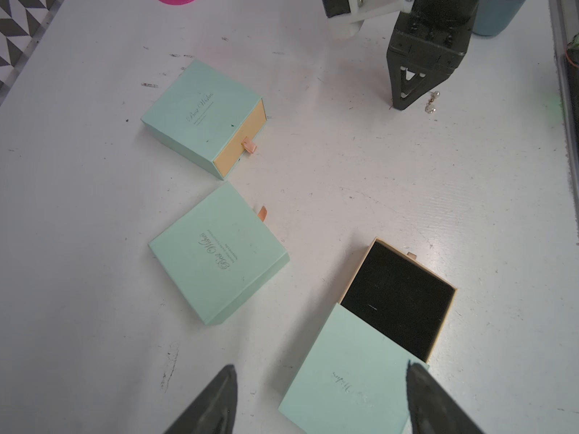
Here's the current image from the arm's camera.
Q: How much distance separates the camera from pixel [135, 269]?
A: roughly 248 millimeters
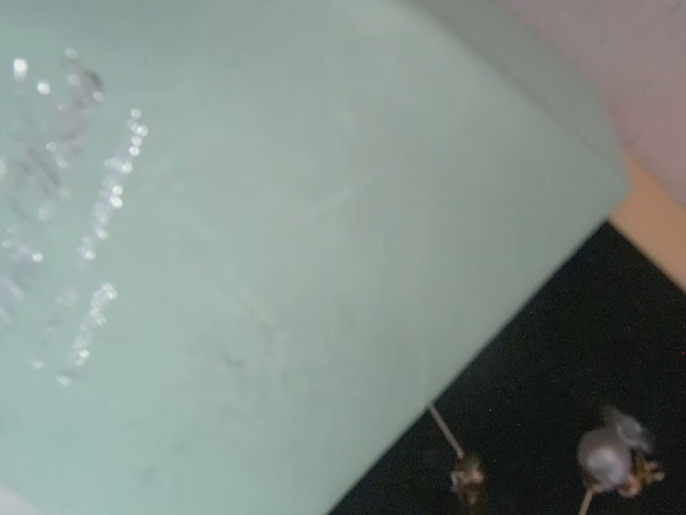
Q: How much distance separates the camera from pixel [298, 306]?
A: roughly 76 millimeters
